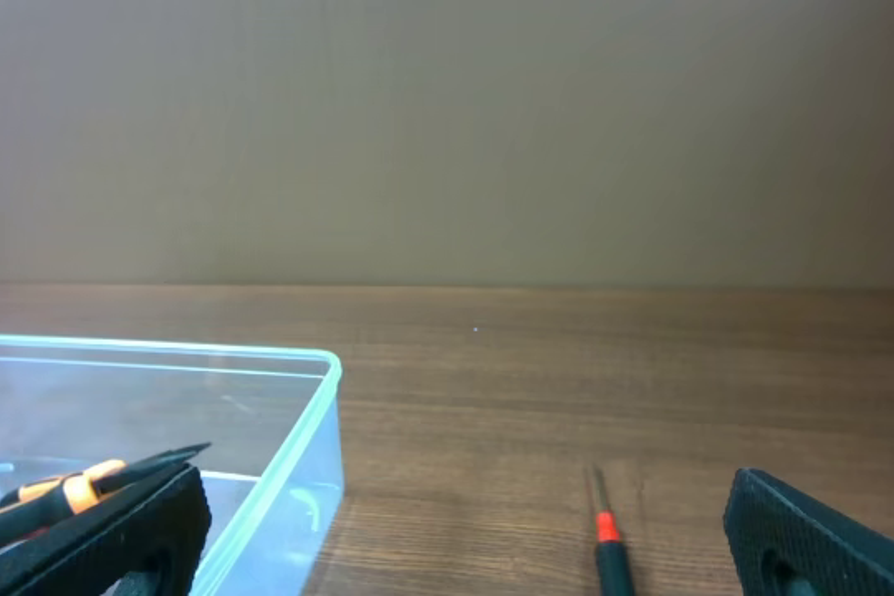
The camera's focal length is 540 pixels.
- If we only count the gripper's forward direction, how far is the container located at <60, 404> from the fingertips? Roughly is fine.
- 22 centimetres
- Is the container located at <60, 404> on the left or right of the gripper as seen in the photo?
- left
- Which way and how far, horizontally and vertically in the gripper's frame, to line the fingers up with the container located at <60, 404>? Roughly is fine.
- left by 28 centimetres and down by 14 centimetres
